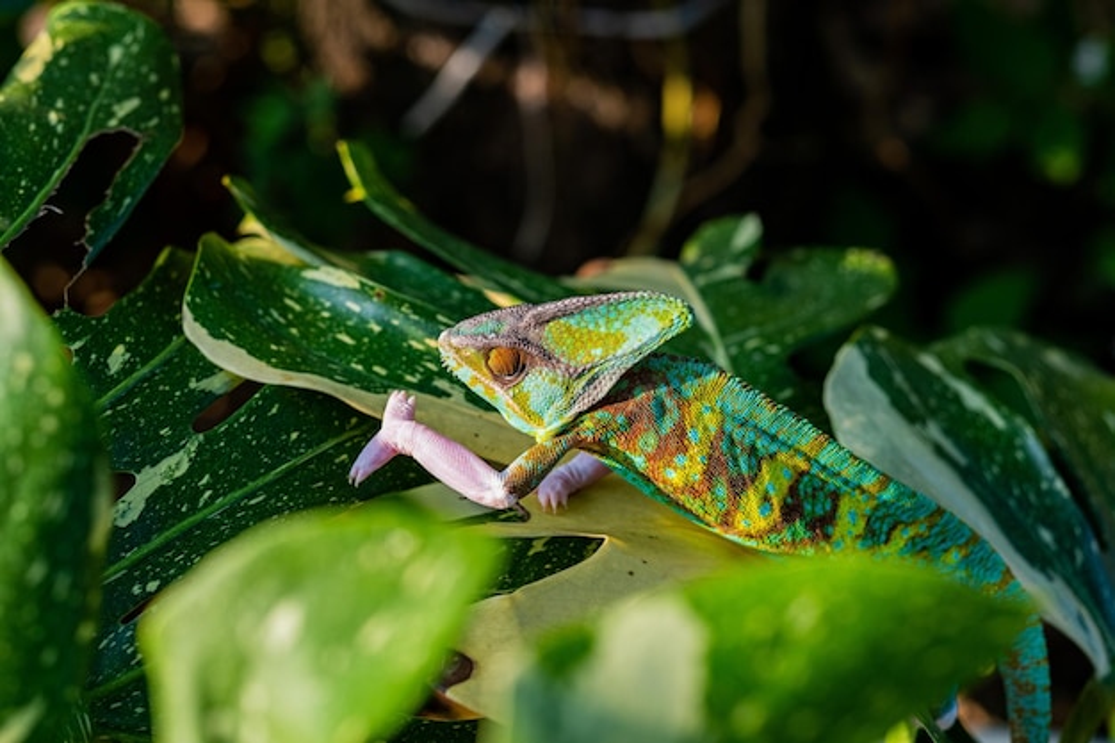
(1) Could you estimate how far the white-spotted leaf at pixel (193,462) is from the camera?
Solution: 52.6cm or so.
(2) How far is the spot at pixel (81,118) from where the picture was taken?
Solution: I'd say 56.2cm.
(3) Which is nearer in depth, the spot at pixel (775,346) or the spot at pixel (834,633)?
Solution: the spot at pixel (834,633)
(4) the depth at the large green leaf at pixel (399,353)?
Solution: It's 56.1cm away.
(5) What's the distance from my viewpoint to the spot at pixel (1039,499)?
Solution: The depth is 62.9cm.
(6) I'd like to know the distance between the large green leaf at pixel (399,353) and the white-spotted leaf at pixel (193,462).
Solution: About 7.1cm apart.
